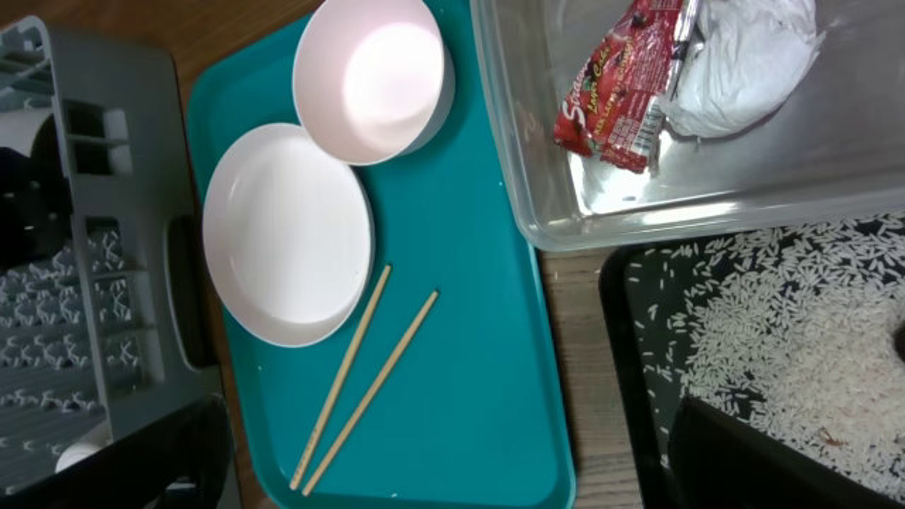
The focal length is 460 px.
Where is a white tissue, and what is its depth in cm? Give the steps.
Pixel: (743, 72)
Opposite edges: (701, 50), (795, 86)
Span in the image = sqrt((795 - 701)^2 + (86 - 50)^2) = 101 px
Actual span: about 4.6 cm
Distance from the camera = focal length * actual span / span in the image = 460 * 4.6 / 101 = 21.0 cm
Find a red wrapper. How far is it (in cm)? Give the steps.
Pixel: (611, 118)
Opposite edges: (585, 65), (667, 88)
Span in the image = sqrt((667 - 585)^2 + (88 - 65)^2) = 85 px
Actual span: about 4.7 cm
Distance from the camera = focal length * actual span / span in the image = 460 * 4.7 / 85 = 25.4 cm
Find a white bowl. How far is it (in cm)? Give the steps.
Pixel: (372, 71)
Opposite edges: (293, 82), (454, 82)
Span in the image = 454 - 293 = 161 px
Actual span: about 11.6 cm
Distance from the camera = focal length * actual span / span in the image = 460 * 11.6 / 161 = 33.1 cm
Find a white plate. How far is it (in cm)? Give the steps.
Pixel: (287, 228)
Opposite edges: (287, 125), (287, 345)
Span in the image = 345 - 125 = 220 px
Actual span: about 19.1 cm
Distance from the camera = focal length * actual span / span in the image = 460 * 19.1 / 220 = 39.9 cm
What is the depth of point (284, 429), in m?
0.43
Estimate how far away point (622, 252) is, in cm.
28.9
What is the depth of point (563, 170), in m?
0.30
